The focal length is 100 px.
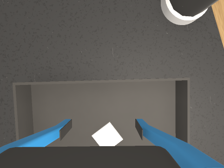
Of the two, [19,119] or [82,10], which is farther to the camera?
[82,10]

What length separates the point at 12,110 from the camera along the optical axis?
0.702 ft

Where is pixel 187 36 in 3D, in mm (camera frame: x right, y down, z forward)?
(157, -100, 216)

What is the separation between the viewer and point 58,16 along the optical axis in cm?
20.8

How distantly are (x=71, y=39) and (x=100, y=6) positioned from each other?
87 millimetres

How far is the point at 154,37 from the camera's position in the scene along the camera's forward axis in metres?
0.214

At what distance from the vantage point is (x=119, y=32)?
0.695 ft

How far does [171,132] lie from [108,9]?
0.285 meters

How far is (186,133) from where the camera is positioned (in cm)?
19.0

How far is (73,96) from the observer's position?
0.213m

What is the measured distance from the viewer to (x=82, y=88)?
212 millimetres

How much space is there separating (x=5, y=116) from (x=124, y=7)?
32.5 cm

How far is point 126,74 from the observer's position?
21.6cm

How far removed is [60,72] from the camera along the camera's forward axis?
213 millimetres

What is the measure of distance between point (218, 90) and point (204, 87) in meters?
0.032

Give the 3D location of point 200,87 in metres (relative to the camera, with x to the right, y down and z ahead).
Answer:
(0.190, 0.006, 0.221)

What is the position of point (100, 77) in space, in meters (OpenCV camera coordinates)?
(-0.022, -0.014, 0.215)

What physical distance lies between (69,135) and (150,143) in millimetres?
171

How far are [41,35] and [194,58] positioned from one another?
316mm
